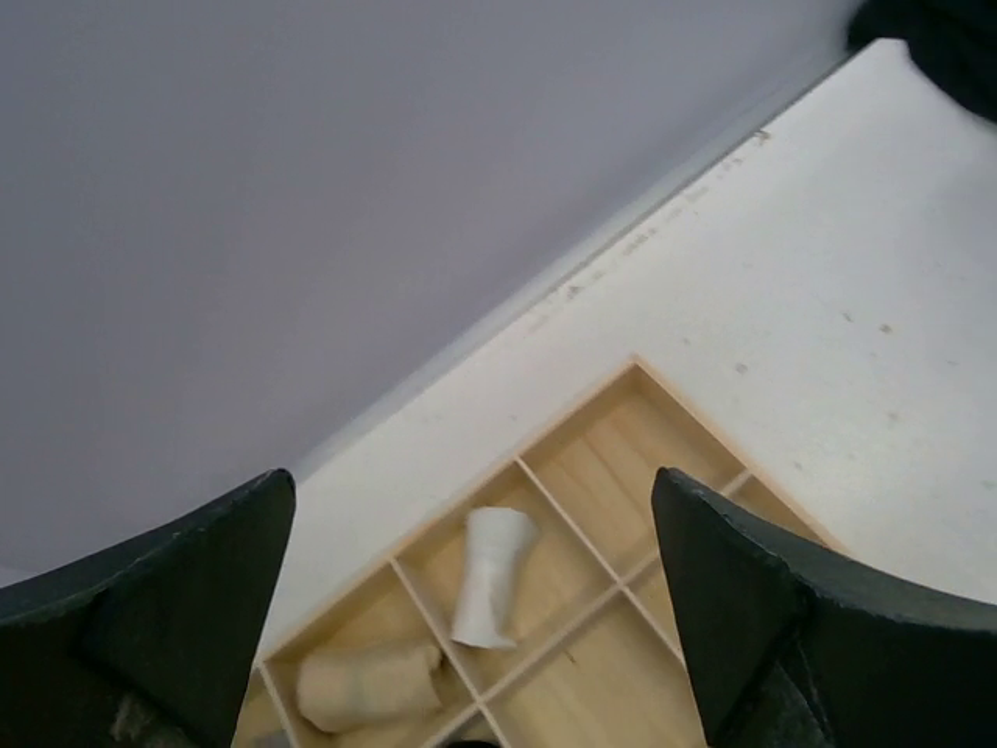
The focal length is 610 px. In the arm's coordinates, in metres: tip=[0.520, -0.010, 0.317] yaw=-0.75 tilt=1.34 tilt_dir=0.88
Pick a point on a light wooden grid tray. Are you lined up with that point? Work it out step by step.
Light wooden grid tray: pixel (594, 677)
Spot straight below the gripper: (611, 619)
Error right in the image: about -0.014 m
Error up in the image: about -0.033 m
Image right, in the arm's axes = (cos(yaw), sin(yaw)) = (cos(-0.75), sin(-0.75)) = (0.732, -0.682)
Image up, in the arm's axes = (-sin(yaw), cos(yaw)) = (0.682, 0.732)
Move = error right * image right + error up * image up = -0.014 * (0.732, -0.682) + (-0.033) * (0.682, 0.732) = (-0.033, -0.015) m
Goal = tip + move = (0.520, -0.010) + (-0.033, -0.015) = (0.487, -0.025) m
Length of the move = sqrt((-0.033)^2 + (-0.015)^2) = 0.036 m
Lined up (within 0.02 m)? 0.036 >= 0.02, so no
